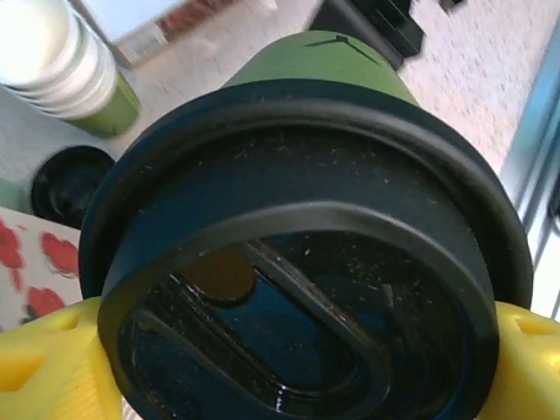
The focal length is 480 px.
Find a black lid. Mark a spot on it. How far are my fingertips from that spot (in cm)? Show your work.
Where the fingertips would meet: at (298, 329), depth: about 9.3 cm
Black lid: at (361, 240), depth: about 7.4 cm
Forward = object depth - fingertip depth = 7.4 - 9.3 = -1.9 cm
Right of the fingertips: about 1.0 cm
Down from the fingertips: about -2.1 cm
Total distance = sqrt(forward^2 + right^2 + down^2) = sqrt((-1.9)^2 + 1.0^2 + (-2.1)^2) = 3.0 cm
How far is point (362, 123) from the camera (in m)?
0.08
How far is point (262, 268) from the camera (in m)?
0.08
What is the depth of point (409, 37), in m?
0.24
